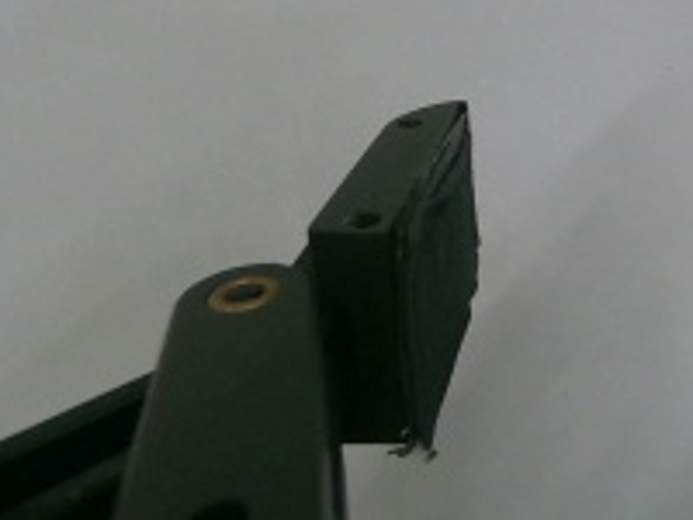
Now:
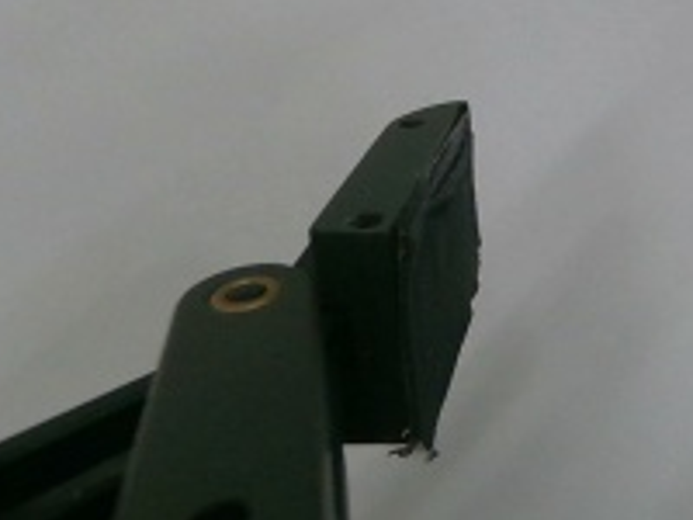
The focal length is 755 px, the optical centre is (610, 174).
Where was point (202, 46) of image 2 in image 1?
[196, 52]
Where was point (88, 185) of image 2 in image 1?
[77, 204]
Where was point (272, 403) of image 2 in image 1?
on the gripper
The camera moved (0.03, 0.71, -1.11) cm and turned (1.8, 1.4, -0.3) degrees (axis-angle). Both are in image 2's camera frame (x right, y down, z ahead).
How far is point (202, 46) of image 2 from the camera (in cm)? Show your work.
In image 1: (196, 52)
Lens distortion: small
Without the rotation = (196, 52) rotated by (-1.8, -1.4, 0.3) degrees = (174, 72)
Shift in x = 174 − 202 = -28 px
Pixels from centre = 174 − 610 = -436 px
Depth = (focal length × move right − pixels from centre × move ahead) / shift = (755 × 0.03 − (-436) × (-1.11)) / (-28) = (22.65 − 483.96) / (-28) = -461.31 / (-28) = 16.5 cm
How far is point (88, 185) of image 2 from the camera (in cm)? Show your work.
In image 1: (77, 204)
Lens distortion: small
Without the rotation = (77, 204) rotated by (-1.8, -1.4, 0.3) degrees = (48, 226)
Shift in y = 226 − 185 = 41 px
Pixels from centre = 226 − 174 = 52 px
Depth = (focal length × move down − pixels from centre × move ahead) / shift = (755 × 0.71 − 52 × (-1.11)) / 41 = (536.05 − (-57.72)) / 41 = 593.77 / 41 = 14.5 cm
